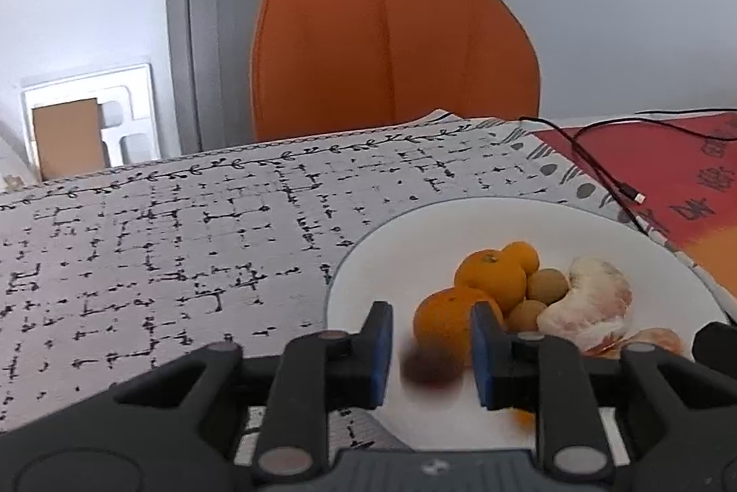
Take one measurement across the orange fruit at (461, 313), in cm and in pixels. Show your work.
True size ≈ 3.2 cm
Edge pixels: (436, 344), (480, 291)
Apparent size = √((480 - 436)² + (344 - 291)²) = 69 px
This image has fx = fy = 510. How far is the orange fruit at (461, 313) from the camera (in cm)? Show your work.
Distance = focal length × true size / apparent size = 510 × 3.2 / 69 = 23.7 cm
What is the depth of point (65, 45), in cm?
118.0
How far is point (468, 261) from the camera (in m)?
0.266
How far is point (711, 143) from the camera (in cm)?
56.9
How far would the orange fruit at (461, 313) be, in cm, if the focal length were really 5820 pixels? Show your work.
Distance = focal length × true size / apparent size = 5820 × 3.2 / 69 = 269.9 cm
